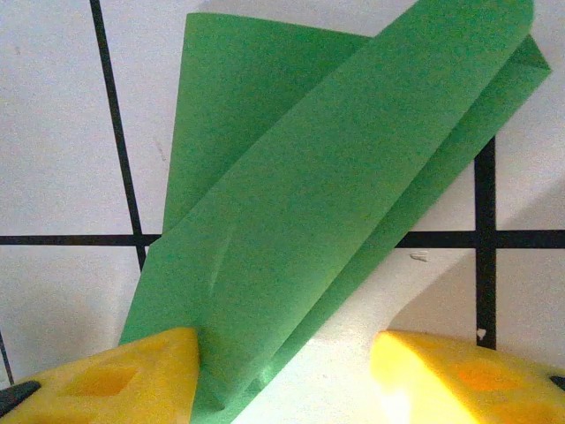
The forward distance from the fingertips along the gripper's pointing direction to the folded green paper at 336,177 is 5 mm.
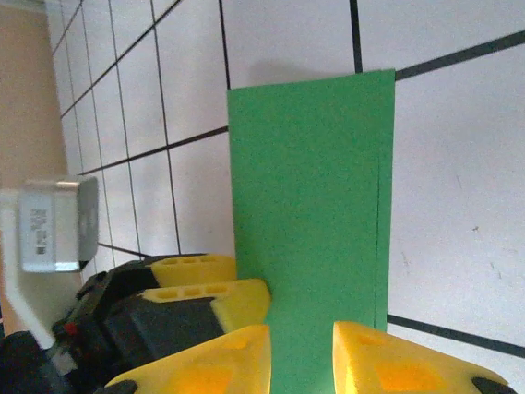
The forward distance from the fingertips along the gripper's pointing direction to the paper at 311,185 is 94 mm.
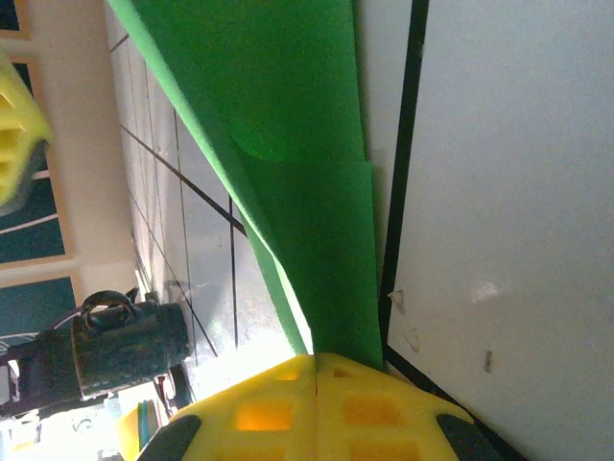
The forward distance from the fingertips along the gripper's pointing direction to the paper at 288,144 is 17 mm.
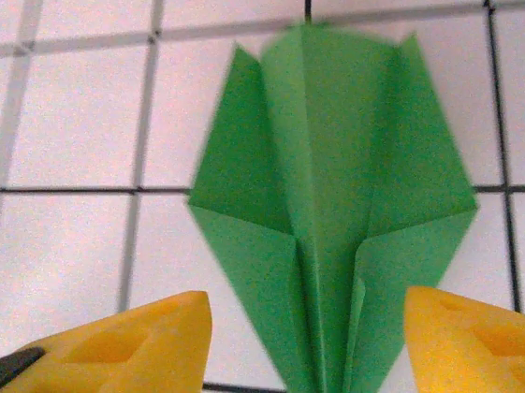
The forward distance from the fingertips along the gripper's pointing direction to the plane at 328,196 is 77 mm.
